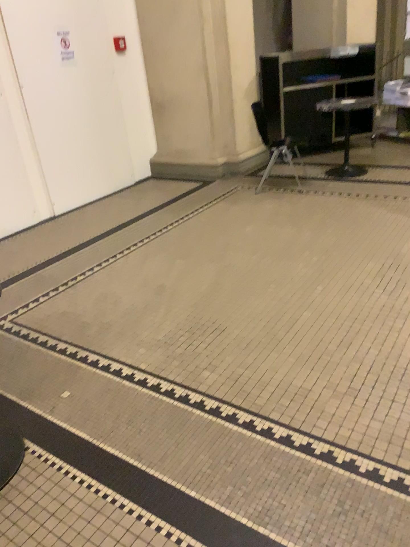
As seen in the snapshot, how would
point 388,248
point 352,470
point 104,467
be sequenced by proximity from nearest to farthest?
point 352,470 → point 104,467 → point 388,248

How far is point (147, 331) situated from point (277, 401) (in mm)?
892

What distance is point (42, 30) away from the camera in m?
4.18

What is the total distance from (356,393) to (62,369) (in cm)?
141

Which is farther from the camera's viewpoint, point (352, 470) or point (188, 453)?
point (188, 453)

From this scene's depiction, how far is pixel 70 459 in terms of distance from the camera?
1.74 metres

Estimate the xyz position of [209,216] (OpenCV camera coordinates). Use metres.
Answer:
(0.05, -0.48, 4.17)

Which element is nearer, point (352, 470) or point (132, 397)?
point (352, 470)

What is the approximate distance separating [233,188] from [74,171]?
1680mm

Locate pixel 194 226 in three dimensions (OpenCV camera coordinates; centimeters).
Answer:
(-8, -36, 394)

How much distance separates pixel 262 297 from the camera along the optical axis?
2711 millimetres

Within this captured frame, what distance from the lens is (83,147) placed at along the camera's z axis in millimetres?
4785

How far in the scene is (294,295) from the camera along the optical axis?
2693 mm

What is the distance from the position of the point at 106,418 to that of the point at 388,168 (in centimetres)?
423

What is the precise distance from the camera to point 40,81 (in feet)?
13.9

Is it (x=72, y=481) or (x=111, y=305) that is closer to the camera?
(x=72, y=481)

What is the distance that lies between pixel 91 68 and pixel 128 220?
1.74 meters

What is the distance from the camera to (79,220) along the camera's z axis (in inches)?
176

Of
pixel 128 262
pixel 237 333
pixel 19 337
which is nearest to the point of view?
pixel 237 333

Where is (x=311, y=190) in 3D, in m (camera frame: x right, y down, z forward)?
(1.08, -0.77, 4.54)

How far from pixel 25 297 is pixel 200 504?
206cm

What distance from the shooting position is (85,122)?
4.75 meters

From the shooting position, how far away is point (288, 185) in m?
4.75
